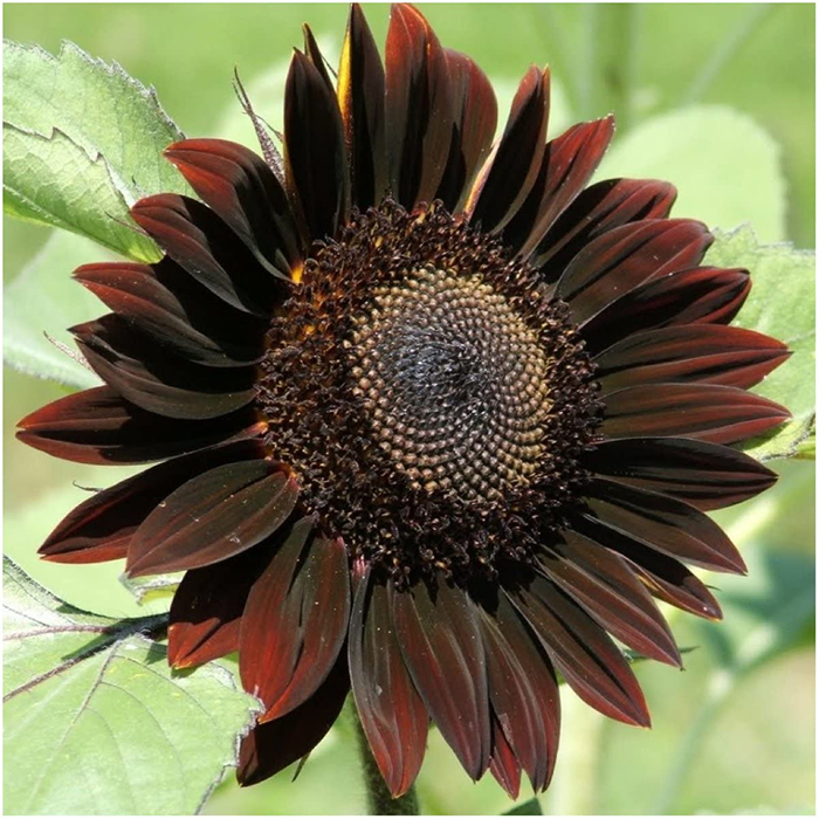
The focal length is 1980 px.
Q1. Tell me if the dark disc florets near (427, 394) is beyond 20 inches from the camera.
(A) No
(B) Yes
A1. A

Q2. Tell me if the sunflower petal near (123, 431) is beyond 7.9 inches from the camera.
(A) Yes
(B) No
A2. A

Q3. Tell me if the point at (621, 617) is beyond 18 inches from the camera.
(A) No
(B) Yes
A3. A

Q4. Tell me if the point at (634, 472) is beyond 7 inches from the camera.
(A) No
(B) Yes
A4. B

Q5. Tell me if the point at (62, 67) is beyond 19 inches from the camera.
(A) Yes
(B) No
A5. B

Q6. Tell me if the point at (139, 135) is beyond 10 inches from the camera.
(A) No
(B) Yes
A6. B

